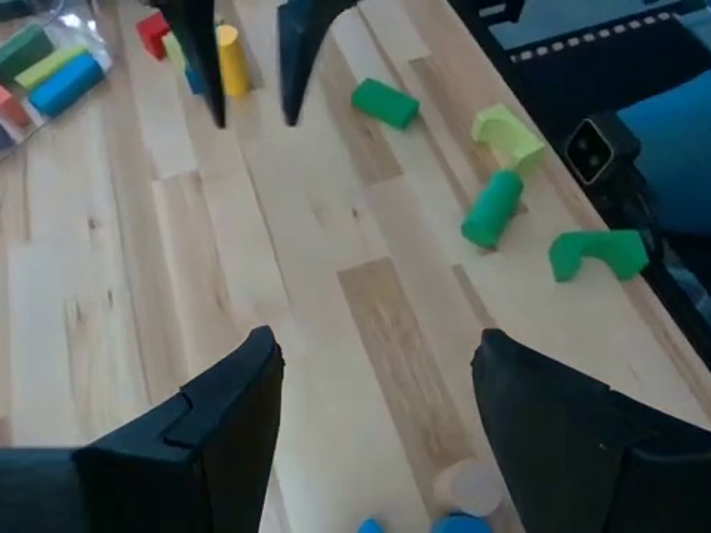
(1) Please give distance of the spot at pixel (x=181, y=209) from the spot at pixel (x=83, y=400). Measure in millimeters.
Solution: 175 mm.
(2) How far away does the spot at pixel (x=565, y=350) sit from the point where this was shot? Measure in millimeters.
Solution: 364 mm.
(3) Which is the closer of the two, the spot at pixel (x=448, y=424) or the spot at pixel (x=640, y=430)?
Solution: The spot at pixel (x=640, y=430).
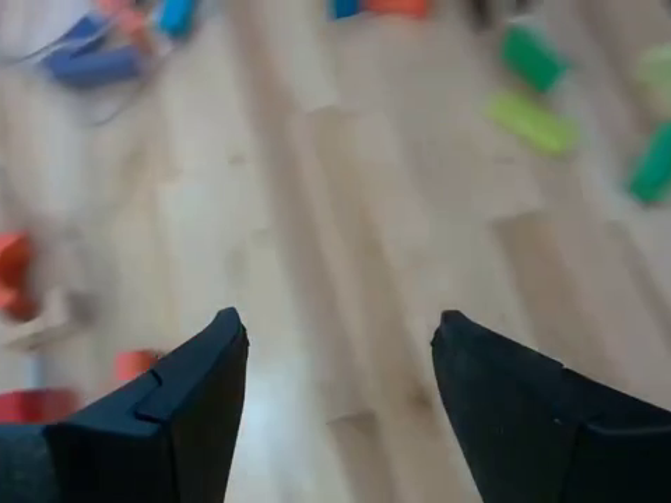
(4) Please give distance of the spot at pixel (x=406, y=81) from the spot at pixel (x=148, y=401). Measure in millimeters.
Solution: 408 mm.
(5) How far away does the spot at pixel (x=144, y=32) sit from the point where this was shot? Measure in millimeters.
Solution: 410 mm.
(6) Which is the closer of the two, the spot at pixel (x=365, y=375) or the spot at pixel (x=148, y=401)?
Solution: The spot at pixel (x=148, y=401).
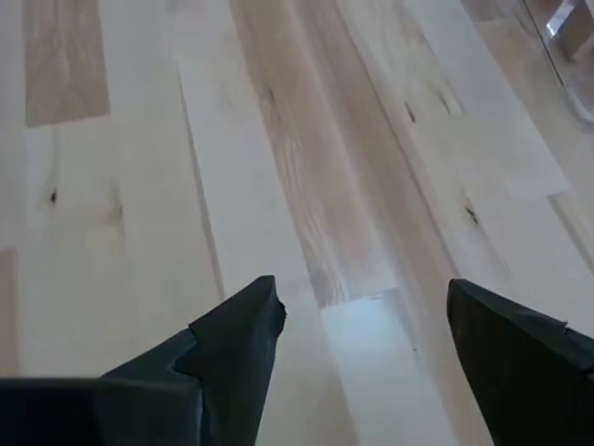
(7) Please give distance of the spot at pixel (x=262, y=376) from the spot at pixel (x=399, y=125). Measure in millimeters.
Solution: 202 mm.
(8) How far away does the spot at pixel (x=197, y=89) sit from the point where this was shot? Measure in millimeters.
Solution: 259 mm.
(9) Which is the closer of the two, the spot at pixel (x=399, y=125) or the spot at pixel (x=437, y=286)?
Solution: The spot at pixel (x=437, y=286).
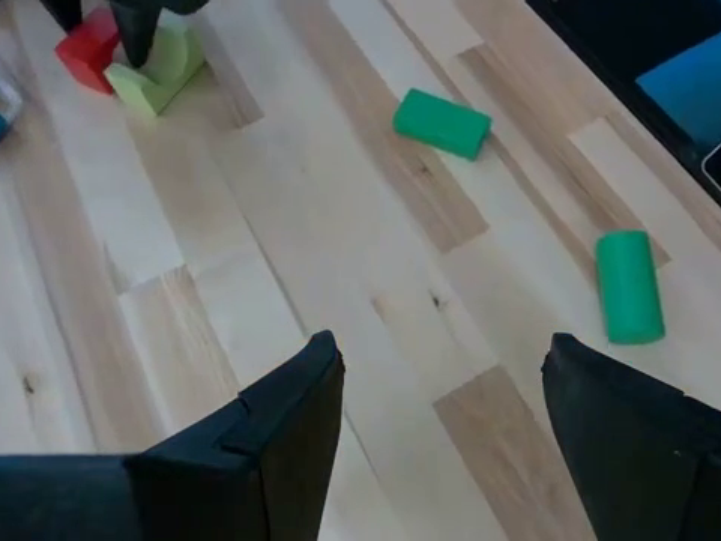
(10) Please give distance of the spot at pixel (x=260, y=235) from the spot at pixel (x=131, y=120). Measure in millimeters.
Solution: 135 mm.
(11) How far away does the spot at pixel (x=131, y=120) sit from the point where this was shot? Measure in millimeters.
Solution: 353 mm.
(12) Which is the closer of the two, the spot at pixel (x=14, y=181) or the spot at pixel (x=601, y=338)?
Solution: The spot at pixel (x=601, y=338).
